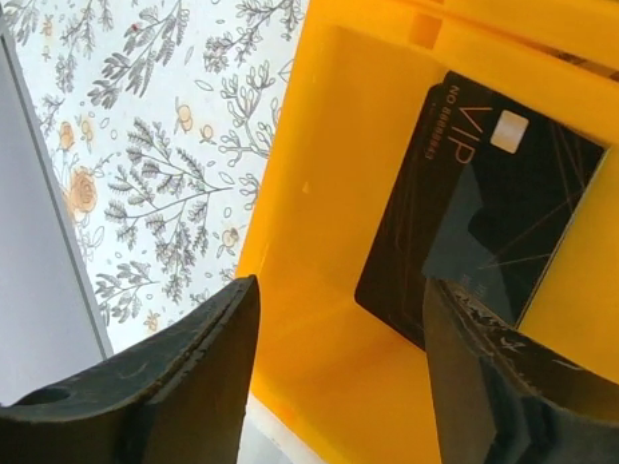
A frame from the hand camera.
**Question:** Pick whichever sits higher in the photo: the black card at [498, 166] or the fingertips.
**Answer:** the black card at [498, 166]

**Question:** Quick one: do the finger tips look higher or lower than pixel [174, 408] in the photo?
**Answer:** higher

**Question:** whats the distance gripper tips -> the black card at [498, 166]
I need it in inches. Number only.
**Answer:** 2.9

